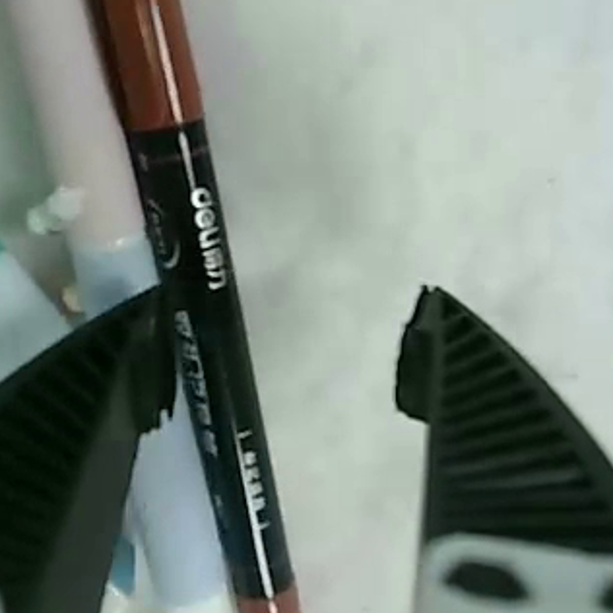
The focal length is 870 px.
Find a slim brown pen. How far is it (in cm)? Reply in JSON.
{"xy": [148, 55], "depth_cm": 13.0}
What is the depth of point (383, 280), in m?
0.157
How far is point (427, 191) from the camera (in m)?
0.155
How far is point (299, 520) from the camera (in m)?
0.162
